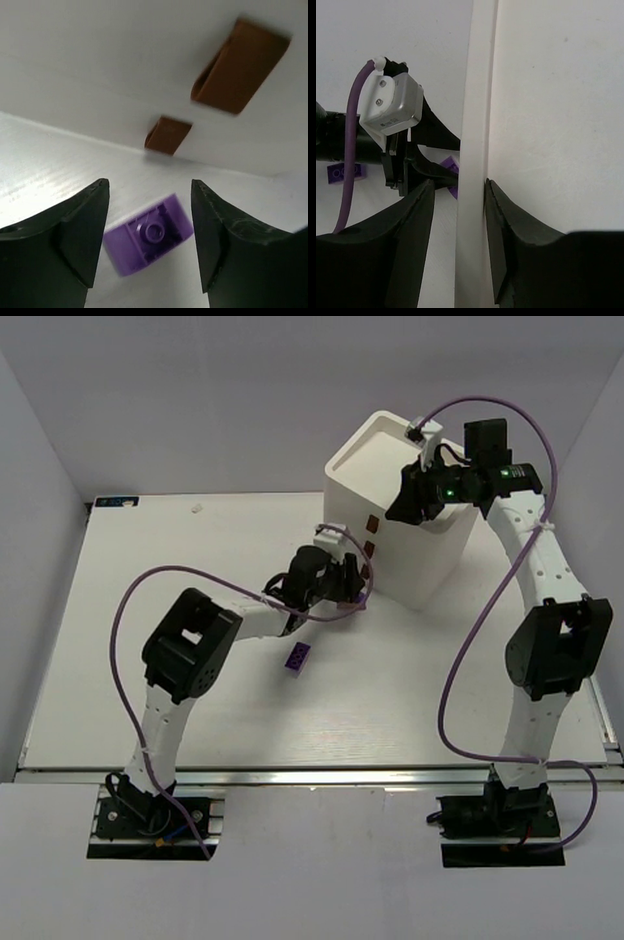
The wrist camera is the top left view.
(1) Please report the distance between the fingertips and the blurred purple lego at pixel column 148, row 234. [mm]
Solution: 40 millimeters
